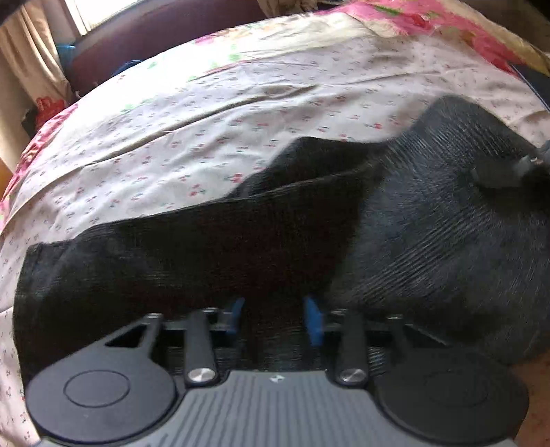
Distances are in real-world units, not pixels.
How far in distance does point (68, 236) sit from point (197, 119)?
0.758ft

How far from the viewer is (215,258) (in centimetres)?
15.2

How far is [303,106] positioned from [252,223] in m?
0.207

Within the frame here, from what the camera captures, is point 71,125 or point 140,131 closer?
point 140,131

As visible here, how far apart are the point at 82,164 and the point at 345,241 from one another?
1.357 feet

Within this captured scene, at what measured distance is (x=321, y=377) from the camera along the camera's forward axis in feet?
0.191

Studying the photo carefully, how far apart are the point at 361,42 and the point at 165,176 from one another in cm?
49.7

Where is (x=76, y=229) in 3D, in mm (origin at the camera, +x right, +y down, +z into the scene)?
(-226, 3, 230)

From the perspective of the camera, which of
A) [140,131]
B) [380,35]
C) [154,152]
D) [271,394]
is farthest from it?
[380,35]

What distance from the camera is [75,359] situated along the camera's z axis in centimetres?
5.1

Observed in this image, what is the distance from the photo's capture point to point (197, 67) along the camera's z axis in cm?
50.3

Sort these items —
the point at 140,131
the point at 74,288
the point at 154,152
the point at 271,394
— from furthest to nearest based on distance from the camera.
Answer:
the point at 140,131 > the point at 154,152 > the point at 74,288 > the point at 271,394

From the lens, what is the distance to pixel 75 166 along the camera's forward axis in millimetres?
328

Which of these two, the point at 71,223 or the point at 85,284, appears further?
the point at 71,223

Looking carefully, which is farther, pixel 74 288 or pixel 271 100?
pixel 271 100

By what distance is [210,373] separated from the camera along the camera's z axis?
0.059 meters

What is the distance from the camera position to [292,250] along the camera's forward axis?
6.06 inches

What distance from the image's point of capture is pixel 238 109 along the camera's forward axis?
317 mm

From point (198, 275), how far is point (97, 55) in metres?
2.198

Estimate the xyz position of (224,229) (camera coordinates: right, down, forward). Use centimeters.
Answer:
(-3.1, 0.3, 15.5)

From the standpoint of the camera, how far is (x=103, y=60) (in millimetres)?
1342

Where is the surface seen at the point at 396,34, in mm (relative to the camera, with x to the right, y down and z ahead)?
(298, -480, 462)
